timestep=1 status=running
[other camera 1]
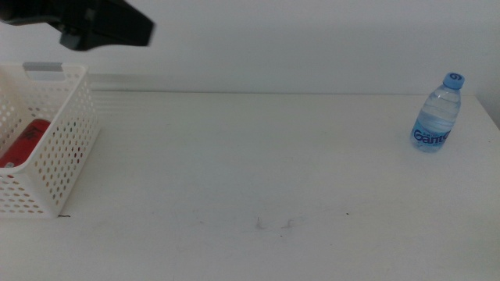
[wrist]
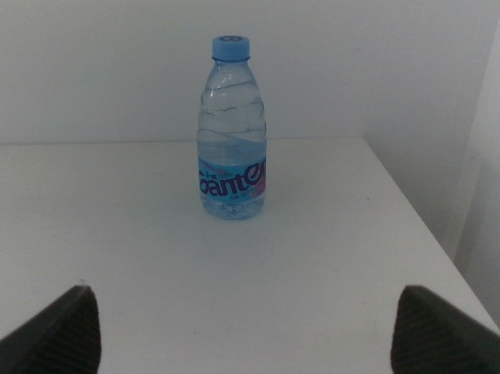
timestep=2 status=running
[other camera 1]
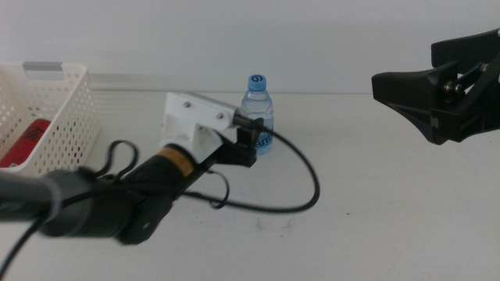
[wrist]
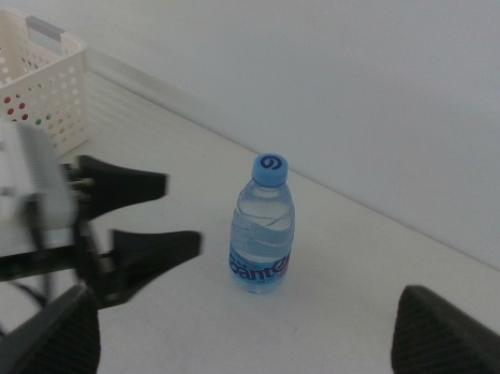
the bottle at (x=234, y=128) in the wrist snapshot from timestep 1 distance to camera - 41.8 centimeters.
